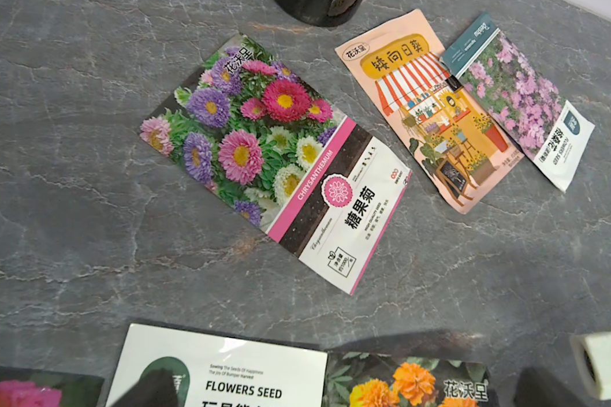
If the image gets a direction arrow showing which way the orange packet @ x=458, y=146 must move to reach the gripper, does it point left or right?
Left.
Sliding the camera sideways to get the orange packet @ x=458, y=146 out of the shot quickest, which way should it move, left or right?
Left.
